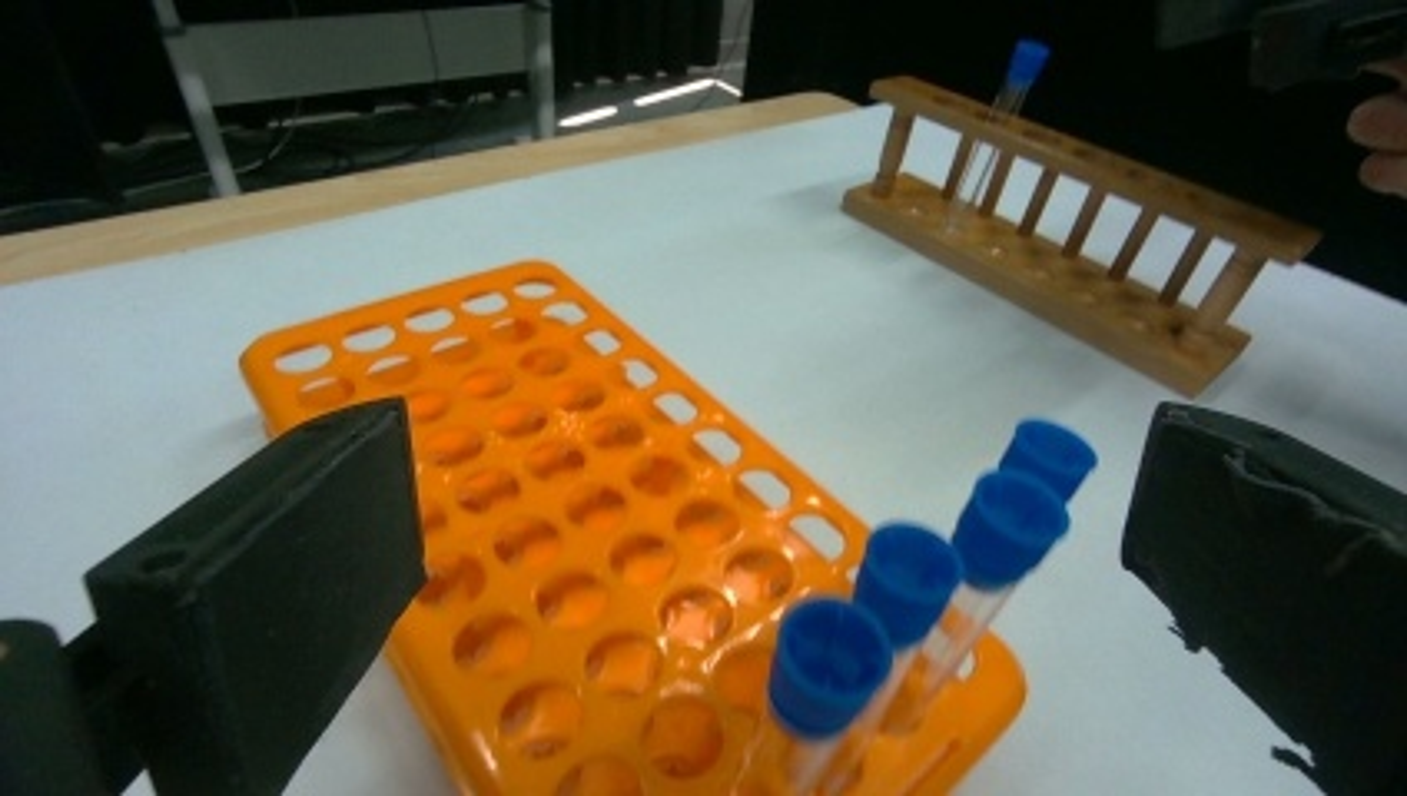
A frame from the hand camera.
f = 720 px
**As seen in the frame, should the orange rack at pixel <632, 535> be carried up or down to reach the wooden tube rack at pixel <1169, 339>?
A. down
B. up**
B.

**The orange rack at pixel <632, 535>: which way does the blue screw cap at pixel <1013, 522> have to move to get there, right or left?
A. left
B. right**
A.

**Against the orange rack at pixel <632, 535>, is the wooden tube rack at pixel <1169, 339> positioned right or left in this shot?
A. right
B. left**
A.

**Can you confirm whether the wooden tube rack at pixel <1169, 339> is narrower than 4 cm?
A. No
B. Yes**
A.

